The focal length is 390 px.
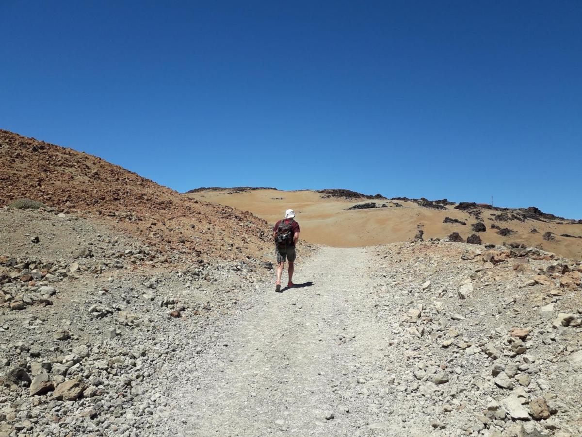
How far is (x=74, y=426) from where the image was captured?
14.9 ft

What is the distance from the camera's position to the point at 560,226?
136ft

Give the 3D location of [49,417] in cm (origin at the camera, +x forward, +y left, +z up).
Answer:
(459, 287, -237)

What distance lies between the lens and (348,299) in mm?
10367

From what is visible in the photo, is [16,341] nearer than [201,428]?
No

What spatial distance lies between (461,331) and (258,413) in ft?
12.1

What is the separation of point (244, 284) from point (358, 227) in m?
28.1

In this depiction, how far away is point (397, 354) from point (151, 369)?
4035 millimetres

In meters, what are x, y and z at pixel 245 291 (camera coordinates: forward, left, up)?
(11.16, 1.31, -2.09)

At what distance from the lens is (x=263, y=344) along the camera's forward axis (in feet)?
23.5

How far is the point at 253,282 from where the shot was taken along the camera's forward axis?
40.1ft

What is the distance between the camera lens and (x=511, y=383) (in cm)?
466

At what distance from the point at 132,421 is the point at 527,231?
3805cm

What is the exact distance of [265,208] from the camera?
6781 centimetres

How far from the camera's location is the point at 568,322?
528 cm

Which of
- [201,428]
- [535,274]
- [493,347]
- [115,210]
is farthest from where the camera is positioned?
[115,210]

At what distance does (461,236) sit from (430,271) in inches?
897

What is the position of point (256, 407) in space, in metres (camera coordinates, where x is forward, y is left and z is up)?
(5.09, 0.45, -2.48)

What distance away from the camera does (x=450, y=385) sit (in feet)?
17.1

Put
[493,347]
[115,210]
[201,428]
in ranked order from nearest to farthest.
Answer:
[201,428]
[493,347]
[115,210]

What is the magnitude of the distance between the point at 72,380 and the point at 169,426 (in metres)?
1.57

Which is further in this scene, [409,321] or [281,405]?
[409,321]

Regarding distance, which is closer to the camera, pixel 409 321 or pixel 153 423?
pixel 153 423
